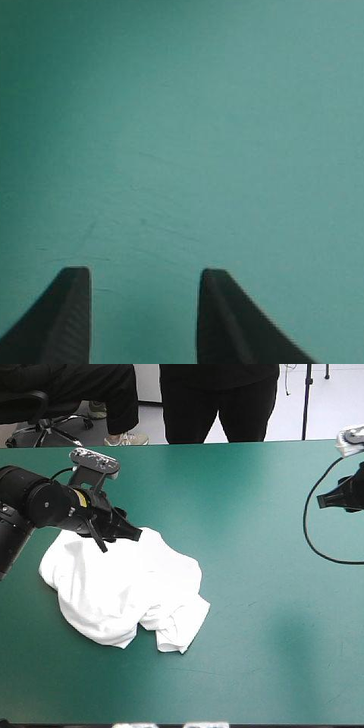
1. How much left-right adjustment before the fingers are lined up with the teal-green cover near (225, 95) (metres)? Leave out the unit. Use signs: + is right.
0.064
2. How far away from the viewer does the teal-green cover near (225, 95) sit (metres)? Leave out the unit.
0.402
